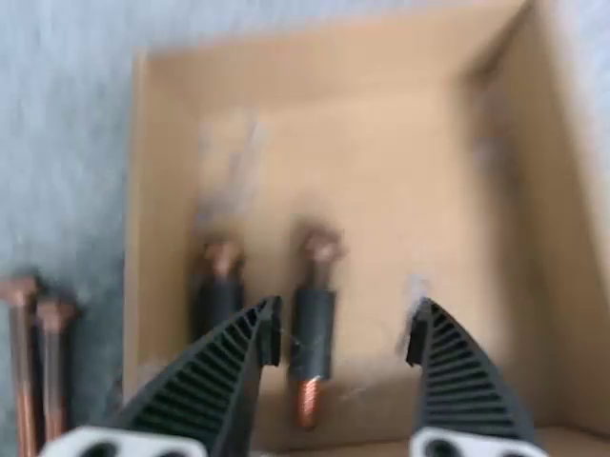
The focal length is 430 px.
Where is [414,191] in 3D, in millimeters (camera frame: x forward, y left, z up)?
(187, -43, 16)

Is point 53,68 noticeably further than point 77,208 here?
Yes

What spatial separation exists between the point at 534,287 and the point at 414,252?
4.9cm

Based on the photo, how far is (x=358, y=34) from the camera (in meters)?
0.168

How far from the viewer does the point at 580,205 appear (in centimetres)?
14.5

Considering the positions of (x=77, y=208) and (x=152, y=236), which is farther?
(x=77, y=208)

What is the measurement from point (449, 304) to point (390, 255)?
0.031m

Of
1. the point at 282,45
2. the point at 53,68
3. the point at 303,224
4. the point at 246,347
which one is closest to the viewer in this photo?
the point at 246,347

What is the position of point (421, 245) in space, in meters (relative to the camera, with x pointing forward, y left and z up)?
(0.182, -0.045, -0.007)

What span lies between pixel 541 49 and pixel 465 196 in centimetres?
6.1

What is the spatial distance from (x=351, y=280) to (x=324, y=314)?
0.079ft

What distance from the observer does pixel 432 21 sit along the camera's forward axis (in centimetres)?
16.6

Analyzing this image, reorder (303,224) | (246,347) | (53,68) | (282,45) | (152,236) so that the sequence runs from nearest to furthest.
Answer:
1. (246,347)
2. (152,236)
3. (282,45)
4. (303,224)
5. (53,68)

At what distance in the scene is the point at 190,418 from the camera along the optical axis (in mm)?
81

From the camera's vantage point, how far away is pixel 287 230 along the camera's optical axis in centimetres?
18.9

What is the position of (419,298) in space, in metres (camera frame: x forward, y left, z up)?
(0.177, -0.043, -0.029)

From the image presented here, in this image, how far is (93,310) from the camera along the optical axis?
7.49 inches

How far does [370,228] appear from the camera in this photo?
0.609 ft

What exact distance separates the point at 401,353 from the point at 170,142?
0.405 ft

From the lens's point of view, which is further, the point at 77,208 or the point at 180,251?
the point at 77,208

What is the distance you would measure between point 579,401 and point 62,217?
0.750ft

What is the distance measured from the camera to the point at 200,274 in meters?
0.172

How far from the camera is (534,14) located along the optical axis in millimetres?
161
